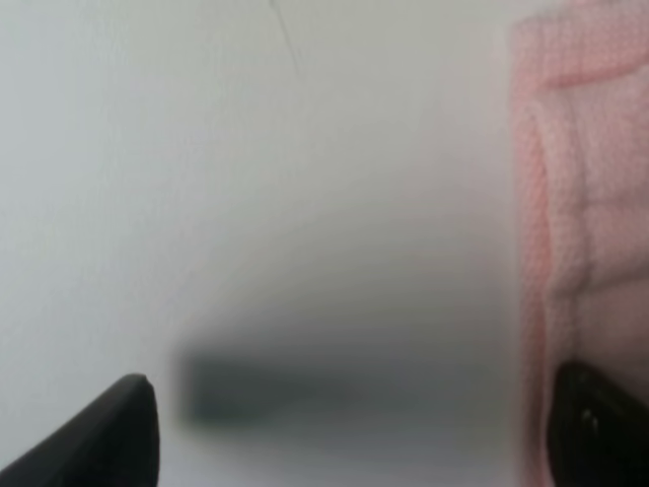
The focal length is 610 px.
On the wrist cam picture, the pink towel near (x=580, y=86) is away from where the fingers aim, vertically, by 60mm up.
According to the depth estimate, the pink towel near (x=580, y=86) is 106mm from the camera.
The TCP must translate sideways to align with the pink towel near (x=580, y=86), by 40mm to the right.
